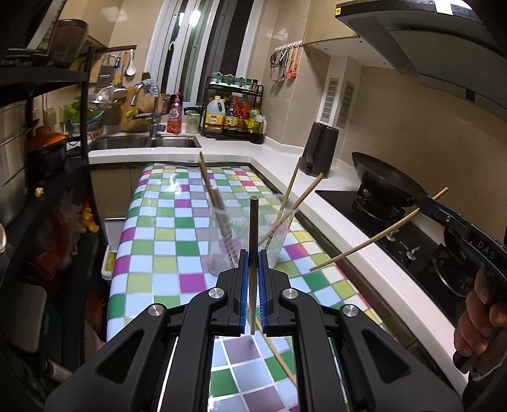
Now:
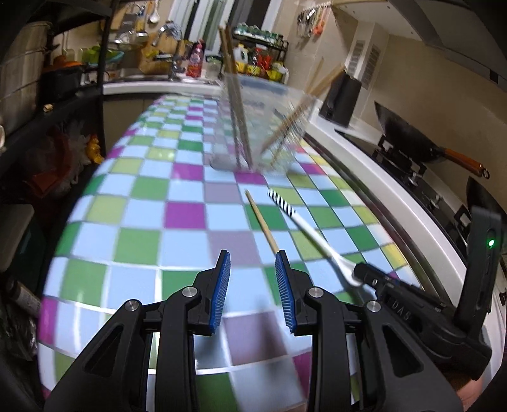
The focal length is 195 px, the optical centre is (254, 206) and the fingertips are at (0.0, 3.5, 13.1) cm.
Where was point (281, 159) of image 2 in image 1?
[270, 249]
